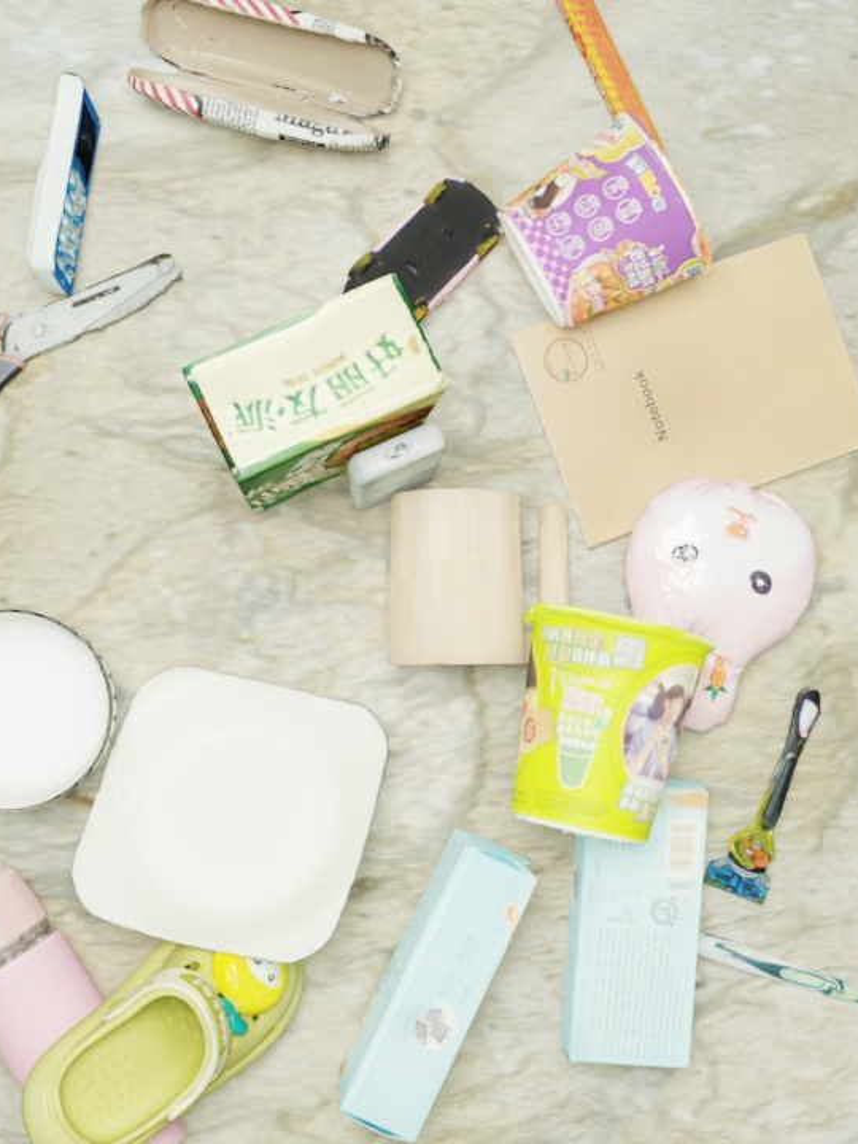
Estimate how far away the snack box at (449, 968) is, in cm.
87.7
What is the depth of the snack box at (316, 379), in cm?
80.0
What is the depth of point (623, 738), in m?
0.783
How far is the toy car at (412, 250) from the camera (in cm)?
91.3
